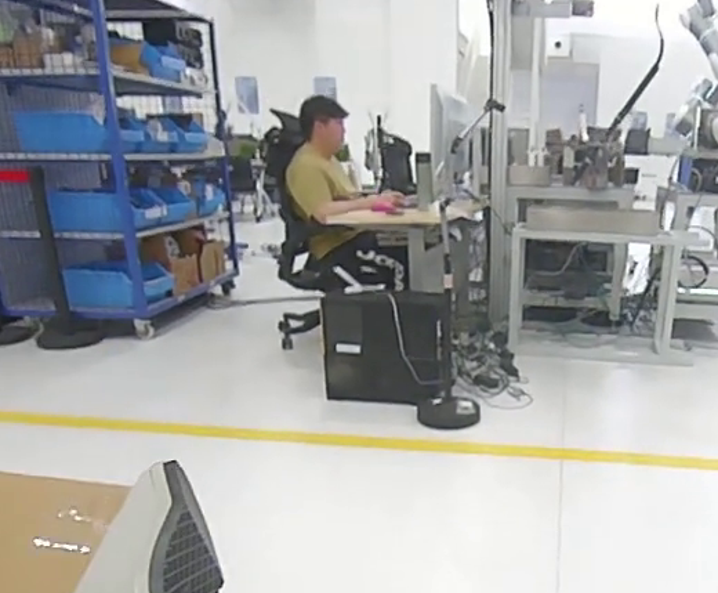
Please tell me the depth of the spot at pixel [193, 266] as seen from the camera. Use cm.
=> 378.5 centimeters from the camera.
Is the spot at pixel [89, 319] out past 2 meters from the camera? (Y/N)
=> Y
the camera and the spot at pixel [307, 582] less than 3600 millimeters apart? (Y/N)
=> Y
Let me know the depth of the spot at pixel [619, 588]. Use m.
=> I'd estimate 1.379 meters.
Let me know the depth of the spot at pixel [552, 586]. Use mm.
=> Roughly 1416 millimeters.
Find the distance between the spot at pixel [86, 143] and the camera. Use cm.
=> Roughly 338.6 centimeters from the viewpoint.
